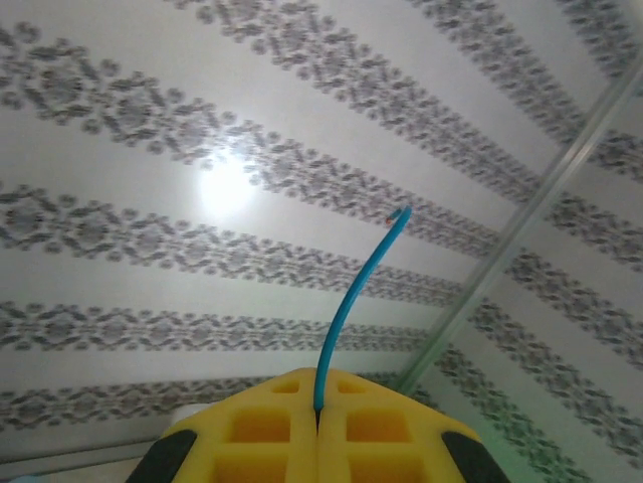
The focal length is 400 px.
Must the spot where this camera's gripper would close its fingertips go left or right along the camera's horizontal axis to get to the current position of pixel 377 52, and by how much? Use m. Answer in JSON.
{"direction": "right", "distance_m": 0.073}

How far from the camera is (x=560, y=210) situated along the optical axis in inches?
30.79

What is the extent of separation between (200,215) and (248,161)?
86 mm

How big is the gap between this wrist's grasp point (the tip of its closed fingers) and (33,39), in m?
0.365

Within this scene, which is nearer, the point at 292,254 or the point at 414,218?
the point at 292,254

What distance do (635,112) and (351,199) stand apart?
580 millimetres

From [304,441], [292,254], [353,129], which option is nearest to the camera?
[304,441]

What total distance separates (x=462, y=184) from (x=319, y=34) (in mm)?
385

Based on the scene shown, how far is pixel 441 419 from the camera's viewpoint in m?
0.068

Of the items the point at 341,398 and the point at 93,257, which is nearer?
the point at 341,398

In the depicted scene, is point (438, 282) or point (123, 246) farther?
point (438, 282)

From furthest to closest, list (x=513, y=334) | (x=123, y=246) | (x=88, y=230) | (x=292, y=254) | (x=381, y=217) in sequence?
(x=513, y=334) → (x=381, y=217) → (x=292, y=254) → (x=123, y=246) → (x=88, y=230)

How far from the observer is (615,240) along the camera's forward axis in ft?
2.323

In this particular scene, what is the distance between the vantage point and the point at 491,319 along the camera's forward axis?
33.47 inches

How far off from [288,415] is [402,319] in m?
0.794

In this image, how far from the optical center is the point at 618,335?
0.683 m

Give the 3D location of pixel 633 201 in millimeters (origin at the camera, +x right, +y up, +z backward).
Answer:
(568, 77, -696)

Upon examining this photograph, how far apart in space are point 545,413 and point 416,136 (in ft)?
1.930

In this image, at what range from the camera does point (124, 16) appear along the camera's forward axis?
0.328 meters

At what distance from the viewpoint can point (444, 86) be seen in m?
0.547

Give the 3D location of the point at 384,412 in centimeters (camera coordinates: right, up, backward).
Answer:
(1.3, -3.0, -7.2)

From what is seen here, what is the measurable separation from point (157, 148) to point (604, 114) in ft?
2.610

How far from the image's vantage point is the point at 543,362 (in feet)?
2.508

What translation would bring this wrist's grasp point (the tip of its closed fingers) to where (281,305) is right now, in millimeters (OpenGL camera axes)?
(-53, -61, -530)

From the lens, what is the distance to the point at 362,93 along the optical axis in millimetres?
487

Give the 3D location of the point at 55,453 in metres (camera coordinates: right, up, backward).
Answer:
(-0.356, -0.286, -0.537)

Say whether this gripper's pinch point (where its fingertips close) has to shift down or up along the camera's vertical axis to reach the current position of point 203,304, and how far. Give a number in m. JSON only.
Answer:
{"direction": "down", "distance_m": 0.047}
